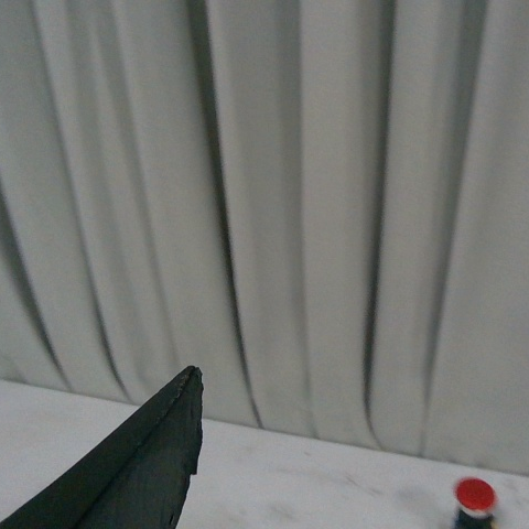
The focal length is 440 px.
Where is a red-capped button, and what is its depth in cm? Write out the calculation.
Location: (475, 495)
Edge pixels: (455, 490), (495, 498)
Size in pixels = sqrt((495 - 455)^2 + (498 - 490)^2) = 41 px
Physical size ≈ 3.8 cm
Distance from the camera = focal length * physical size / size in pixels = 440 * 3.8 / 41 = 40.8 cm
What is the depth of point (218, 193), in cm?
50.8
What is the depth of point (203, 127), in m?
0.47
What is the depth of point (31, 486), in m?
0.56
